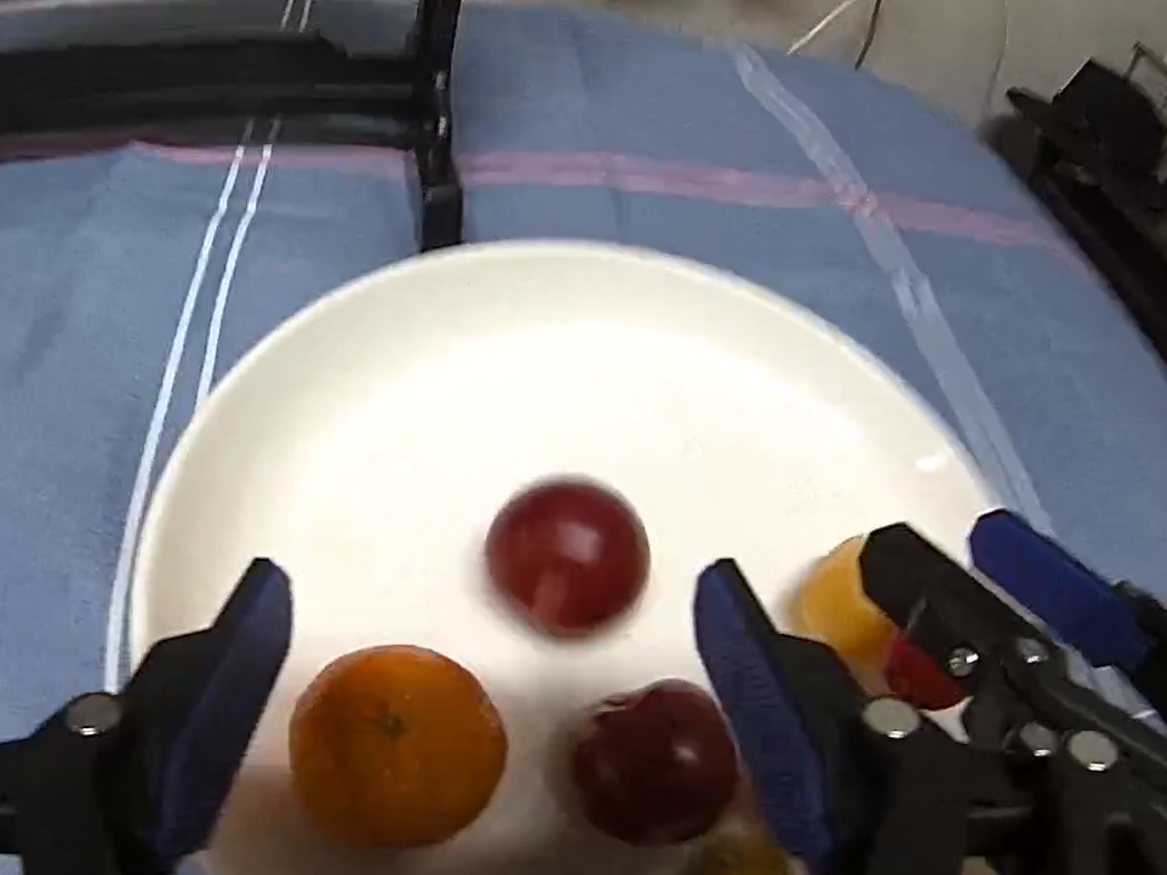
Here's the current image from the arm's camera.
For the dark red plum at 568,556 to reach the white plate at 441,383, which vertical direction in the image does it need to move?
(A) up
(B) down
A
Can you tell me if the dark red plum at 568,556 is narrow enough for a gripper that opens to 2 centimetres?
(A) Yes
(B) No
B
